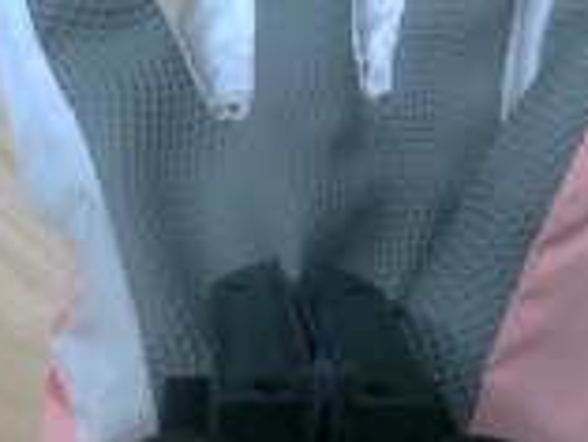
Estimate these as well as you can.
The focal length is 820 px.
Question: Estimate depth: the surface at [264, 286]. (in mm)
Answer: It's roughly 104 mm from the lens.

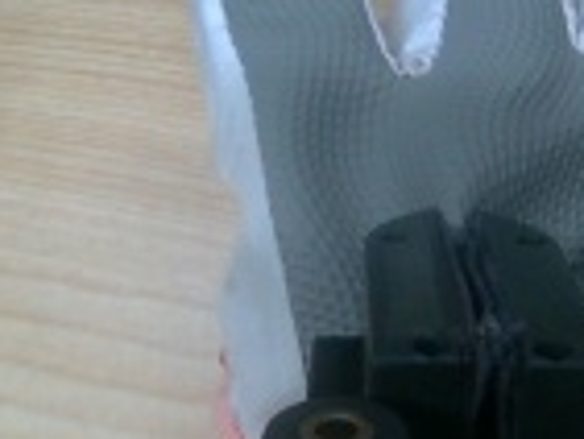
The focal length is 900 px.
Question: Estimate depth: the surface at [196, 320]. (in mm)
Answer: It's roughly 176 mm from the lens.

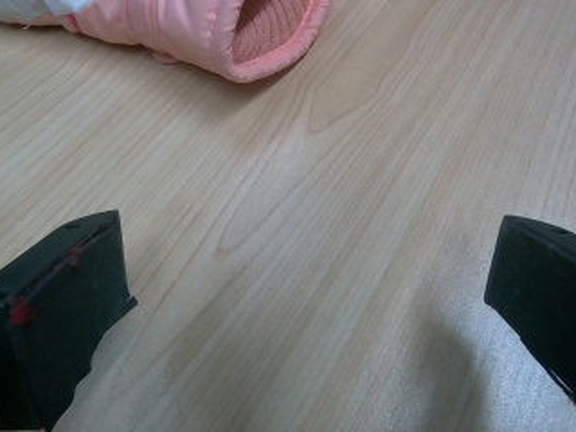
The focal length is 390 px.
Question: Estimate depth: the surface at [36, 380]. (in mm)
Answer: It's roughly 61 mm from the lens.

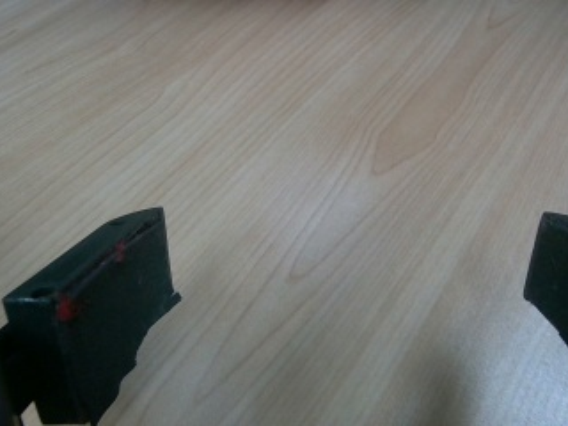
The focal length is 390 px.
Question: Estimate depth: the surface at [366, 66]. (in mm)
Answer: It's roughly 208 mm from the lens.

